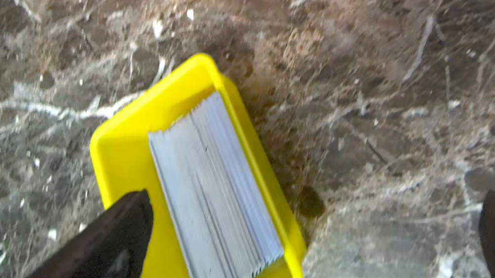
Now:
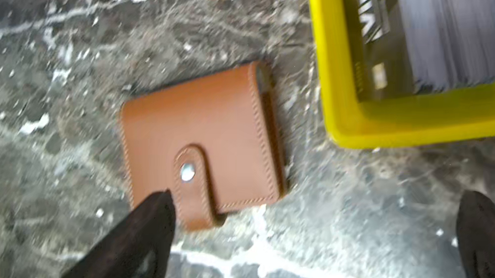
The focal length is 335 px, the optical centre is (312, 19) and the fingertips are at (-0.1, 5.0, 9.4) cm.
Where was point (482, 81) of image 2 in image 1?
out of view
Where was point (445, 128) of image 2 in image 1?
out of view
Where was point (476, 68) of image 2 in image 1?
[242, 267]
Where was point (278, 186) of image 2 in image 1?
out of view
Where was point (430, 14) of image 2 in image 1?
[201, 228]
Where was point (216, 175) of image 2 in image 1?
out of view
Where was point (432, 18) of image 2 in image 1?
[204, 231]
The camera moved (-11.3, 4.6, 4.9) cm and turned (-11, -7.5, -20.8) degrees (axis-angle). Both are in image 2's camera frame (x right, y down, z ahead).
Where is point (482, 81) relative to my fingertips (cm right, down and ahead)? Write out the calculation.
In image 1: out of view, so can't triangulate
Estimated depth ≈ 13.6 cm
Right of the camera = (x − centre x) × depth ÷ focal length = (482 − 312) × 13.6 ÷ 335 = 6.9 cm
Down from the camera = (y − centre y) × depth ÷ focal length = (81 − 19) × 13.6 ÷ 335 = 2.5 cm
Offset = (right, down, depth) − fingertips = (6.9, 2.5, 13.6) − (-0.1, 5.0, 9.4) = (7.0, -2.5, 4.2) cm
Would closing now pinch that exact spot? no
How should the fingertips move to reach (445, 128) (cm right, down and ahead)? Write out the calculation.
In image 1: out of view, so can't triangulate
Estimated depth ≈ 14.0 cm
Right of the camera ≈ 5.5 cm
Down from the camera ≈ 4.3 cm
Offset = (right, down, depth) − fingertips = (5.5, 4.3, 14.0) − (-0.1, 5.0, 9.4) = (5.6, -0.7, 4.6) cm
Would closing now pinch that exact spot? no
